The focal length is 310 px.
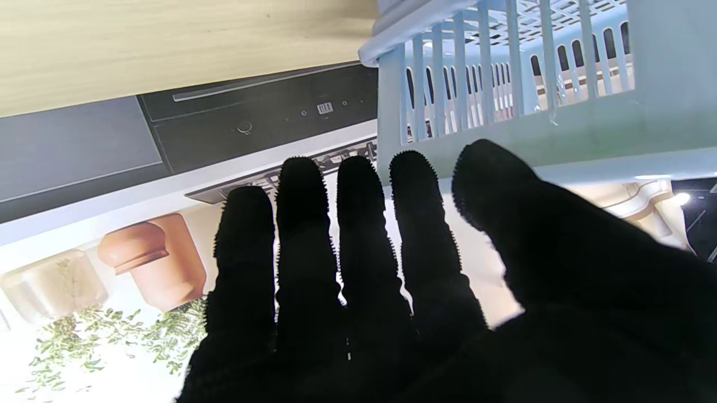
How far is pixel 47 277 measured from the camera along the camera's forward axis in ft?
1.19

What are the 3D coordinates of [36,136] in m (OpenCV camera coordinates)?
(-0.406, -0.077, 0.372)

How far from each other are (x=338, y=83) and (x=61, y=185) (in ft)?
1.38

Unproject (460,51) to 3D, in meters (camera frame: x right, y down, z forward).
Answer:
(0.074, -0.112, 0.232)

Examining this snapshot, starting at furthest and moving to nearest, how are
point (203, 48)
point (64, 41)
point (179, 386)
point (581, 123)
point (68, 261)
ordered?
1. point (179, 386)
2. point (68, 261)
3. point (203, 48)
4. point (64, 41)
5. point (581, 123)

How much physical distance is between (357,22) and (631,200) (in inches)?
36.83

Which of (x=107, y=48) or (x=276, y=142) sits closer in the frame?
(x=107, y=48)

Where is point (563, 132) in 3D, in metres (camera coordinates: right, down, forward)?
(0.114, -0.038, 0.174)

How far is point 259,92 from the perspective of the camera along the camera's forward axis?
1.593 feet

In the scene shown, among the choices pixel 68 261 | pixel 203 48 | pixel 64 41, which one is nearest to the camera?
pixel 64 41

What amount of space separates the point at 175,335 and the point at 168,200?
20.3cm

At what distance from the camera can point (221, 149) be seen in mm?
475

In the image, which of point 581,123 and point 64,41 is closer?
point 581,123

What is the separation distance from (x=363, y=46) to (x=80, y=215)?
419mm

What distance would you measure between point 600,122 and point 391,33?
6.85 inches

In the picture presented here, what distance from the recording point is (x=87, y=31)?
9.25 inches

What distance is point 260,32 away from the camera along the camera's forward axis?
1.041 feet

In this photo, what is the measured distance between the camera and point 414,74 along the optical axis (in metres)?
0.26

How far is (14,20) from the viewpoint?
19.9 centimetres

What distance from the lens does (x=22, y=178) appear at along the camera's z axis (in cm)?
37.4

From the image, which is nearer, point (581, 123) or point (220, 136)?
point (581, 123)

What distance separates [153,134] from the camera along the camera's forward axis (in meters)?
0.43

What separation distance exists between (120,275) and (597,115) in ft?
1.77
